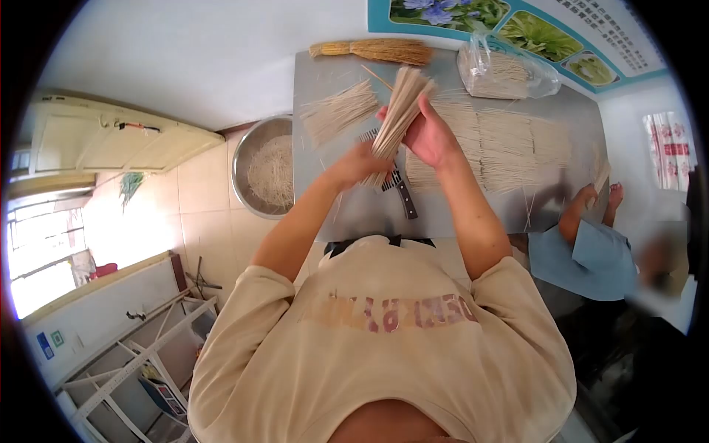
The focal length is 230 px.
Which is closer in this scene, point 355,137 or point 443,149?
point 443,149

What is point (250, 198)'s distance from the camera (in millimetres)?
1442

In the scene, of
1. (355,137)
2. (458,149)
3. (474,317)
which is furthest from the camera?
(355,137)

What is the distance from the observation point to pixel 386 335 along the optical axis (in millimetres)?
244

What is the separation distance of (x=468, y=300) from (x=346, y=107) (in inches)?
24.55

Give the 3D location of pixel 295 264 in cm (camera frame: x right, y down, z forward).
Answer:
(-11.1, 7.7, 40.3)

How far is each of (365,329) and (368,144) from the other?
32.4cm

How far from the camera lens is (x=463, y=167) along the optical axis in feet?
1.182

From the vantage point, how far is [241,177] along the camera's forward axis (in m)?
1.416

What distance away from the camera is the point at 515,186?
0.670m

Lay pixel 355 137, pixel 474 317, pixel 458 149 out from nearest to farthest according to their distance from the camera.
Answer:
1. pixel 474 317
2. pixel 458 149
3. pixel 355 137

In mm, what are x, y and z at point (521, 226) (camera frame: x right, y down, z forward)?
(825, 20, 917)

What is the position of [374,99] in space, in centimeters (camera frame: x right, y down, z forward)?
(5.9, -39.2, 64.4)

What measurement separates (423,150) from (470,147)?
35.9 centimetres

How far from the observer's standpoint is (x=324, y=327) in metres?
0.269

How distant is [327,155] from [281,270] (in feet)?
1.376

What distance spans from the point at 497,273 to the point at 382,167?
11.34 inches

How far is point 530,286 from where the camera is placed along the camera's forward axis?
0.907ft

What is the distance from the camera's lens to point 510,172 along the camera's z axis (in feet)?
2.122

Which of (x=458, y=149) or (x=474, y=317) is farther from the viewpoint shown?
(x=458, y=149)

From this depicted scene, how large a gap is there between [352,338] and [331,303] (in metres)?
0.085

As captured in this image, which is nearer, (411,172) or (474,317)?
(474,317)

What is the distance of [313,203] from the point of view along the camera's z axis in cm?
39.4
